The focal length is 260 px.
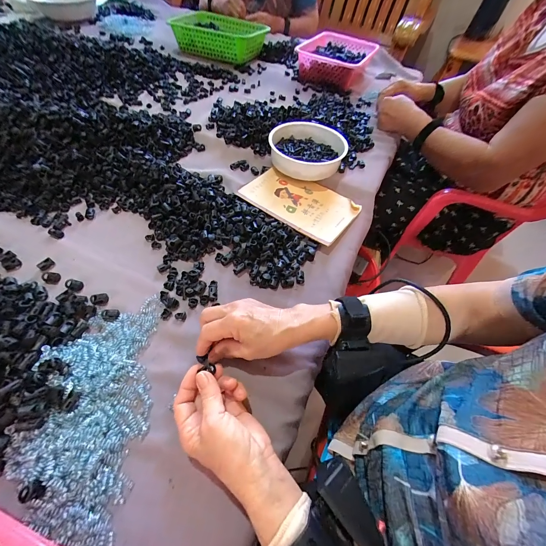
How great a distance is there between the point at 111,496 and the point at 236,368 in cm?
16.0

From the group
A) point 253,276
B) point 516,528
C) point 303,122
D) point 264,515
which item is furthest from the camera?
point 303,122

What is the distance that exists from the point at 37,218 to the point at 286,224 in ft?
1.374

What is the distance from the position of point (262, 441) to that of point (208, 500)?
79 mm

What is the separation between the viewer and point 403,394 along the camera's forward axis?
312 mm

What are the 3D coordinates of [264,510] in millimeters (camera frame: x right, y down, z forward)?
(-7, 189, 208)

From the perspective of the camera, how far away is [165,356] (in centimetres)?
32.6

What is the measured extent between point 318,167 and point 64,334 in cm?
48.5

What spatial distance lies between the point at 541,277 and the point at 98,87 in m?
0.938

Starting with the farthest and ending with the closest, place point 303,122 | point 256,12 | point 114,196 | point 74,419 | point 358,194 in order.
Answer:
1. point 256,12
2. point 303,122
3. point 358,194
4. point 114,196
5. point 74,419

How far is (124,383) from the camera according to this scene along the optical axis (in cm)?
30.2

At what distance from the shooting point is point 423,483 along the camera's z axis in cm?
24.7

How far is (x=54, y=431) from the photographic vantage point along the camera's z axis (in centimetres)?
26.4

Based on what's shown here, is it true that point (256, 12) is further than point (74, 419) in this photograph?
Yes

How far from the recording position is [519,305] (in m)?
0.251

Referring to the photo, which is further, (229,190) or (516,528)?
(229,190)

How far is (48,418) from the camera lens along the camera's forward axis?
0.265 m

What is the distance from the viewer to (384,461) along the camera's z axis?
259 mm

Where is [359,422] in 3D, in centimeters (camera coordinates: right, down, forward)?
(11.6, 20.0, 35.1)

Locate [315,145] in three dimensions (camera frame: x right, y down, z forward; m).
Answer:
(0.095, -0.283, 0.583)

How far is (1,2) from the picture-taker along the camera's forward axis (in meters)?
1.014

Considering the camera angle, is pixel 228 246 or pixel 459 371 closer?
pixel 459 371

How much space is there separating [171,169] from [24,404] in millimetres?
394
